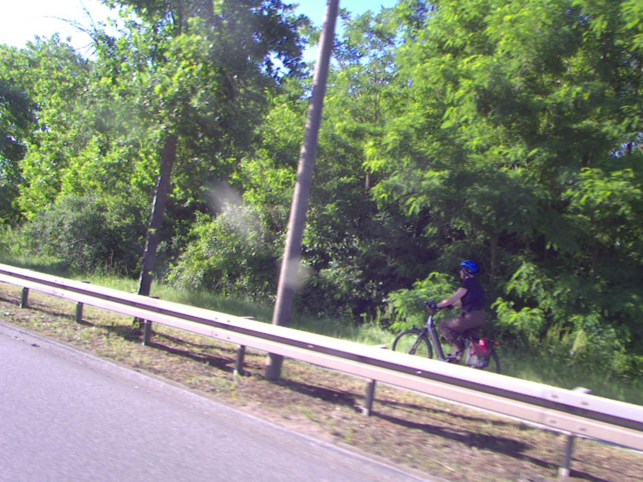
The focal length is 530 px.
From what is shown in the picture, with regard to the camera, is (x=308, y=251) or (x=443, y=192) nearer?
(x=443, y=192)

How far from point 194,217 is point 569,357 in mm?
15149

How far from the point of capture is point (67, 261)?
2015 cm

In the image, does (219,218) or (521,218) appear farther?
(219,218)

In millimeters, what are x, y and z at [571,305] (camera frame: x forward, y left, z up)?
(10779, -5291, -1308)

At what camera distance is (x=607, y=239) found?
11317 millimetres

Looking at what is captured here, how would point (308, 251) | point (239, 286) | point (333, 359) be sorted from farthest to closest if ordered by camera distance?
1. point (239, 286)
2. point (308, 251)
3. point (333, 359)

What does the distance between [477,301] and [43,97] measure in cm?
948

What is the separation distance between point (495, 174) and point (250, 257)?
752cm

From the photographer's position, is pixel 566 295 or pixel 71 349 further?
pixel 566 295

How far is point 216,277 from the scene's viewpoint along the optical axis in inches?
662

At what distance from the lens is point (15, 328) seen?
8.52m

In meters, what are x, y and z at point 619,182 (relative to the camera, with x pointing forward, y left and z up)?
(8.60, -4.98, 0.95)

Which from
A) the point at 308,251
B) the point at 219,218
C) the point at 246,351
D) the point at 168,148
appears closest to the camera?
the point at 246,351

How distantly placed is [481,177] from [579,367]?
13.7ft

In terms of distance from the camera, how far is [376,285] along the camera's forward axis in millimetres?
13327

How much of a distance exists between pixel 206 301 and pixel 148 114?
281 inches

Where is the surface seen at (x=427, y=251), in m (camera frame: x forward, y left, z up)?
(13.48, -2.74, -0.26)

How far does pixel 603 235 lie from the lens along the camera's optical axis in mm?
11271

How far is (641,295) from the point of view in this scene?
34.0 ft

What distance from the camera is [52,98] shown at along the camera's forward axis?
10.5 m

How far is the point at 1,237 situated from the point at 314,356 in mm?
30441

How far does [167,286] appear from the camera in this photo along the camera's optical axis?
58.6ft
